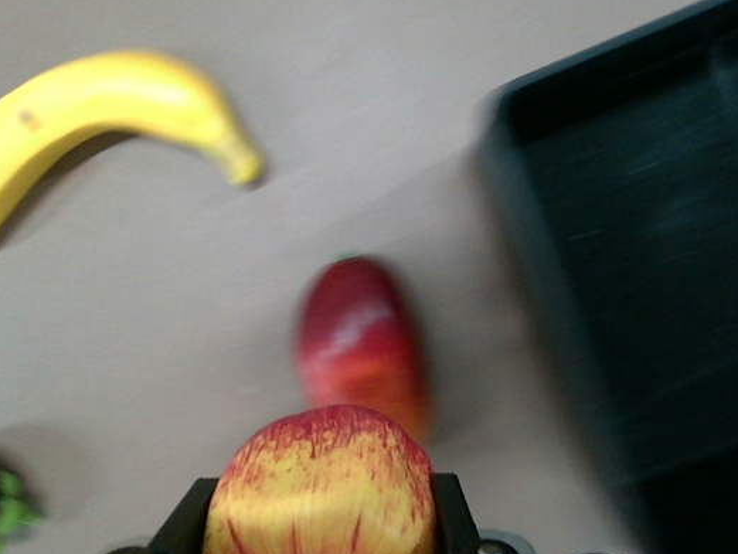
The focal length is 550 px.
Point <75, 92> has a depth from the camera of 264 mm.
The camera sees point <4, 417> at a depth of 316 mm.
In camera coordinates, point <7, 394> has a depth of 314 mm.
